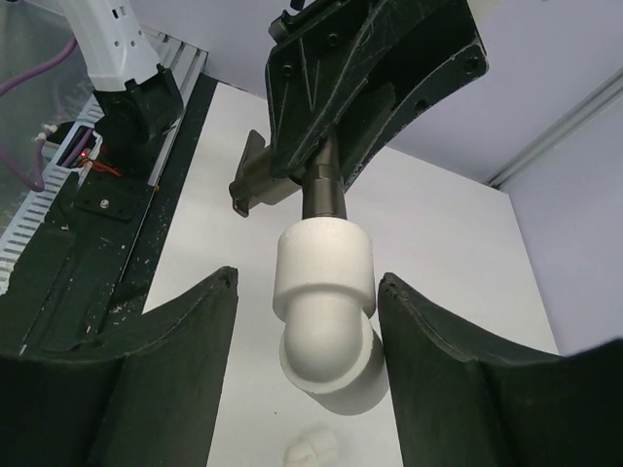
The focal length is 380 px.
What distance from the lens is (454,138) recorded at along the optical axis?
2.797 ft

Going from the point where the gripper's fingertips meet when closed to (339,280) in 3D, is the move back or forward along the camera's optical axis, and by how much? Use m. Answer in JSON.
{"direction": "back", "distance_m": 0.029}

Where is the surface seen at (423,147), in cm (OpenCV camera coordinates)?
(25.6, -19.7, 87.7)

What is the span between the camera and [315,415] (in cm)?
45.3

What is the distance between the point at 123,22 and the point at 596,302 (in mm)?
807

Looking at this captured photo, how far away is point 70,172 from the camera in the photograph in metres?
0.478

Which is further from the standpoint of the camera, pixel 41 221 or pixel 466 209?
pixel 466 209

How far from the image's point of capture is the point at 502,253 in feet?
2.523

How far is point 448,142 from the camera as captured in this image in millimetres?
861

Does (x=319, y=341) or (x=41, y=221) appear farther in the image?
(x=41, y=221)

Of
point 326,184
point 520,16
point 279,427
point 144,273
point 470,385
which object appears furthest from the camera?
point 520,16

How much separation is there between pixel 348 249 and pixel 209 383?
0.197 feet

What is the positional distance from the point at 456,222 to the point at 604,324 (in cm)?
29.7

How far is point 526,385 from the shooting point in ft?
0.153

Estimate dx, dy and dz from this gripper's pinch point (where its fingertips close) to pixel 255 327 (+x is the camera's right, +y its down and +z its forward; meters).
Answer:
(-0.070, 0.101, 0.331)

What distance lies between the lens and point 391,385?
0.122 metres

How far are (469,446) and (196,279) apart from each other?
17.76 inches

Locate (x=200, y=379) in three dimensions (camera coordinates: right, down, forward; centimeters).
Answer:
(-3.0, 3.9, 10.1)

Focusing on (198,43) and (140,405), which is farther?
(198,43)

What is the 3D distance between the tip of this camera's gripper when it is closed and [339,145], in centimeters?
8.5

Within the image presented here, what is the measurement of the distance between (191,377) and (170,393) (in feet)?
0.042

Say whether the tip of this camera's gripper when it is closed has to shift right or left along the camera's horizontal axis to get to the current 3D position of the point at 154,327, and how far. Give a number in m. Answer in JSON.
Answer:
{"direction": "left", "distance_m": 0.034}

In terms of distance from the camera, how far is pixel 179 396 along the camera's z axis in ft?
0.283

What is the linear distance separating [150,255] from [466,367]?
0.480m

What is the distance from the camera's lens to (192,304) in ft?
0.341

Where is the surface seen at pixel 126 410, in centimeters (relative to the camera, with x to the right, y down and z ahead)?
(-3.0, 2.9, 6.1)

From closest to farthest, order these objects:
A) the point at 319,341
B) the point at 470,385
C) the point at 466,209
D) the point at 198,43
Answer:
the point at 470,385 → the point at 319,341 → the point at 198,43 → the point at 466,209
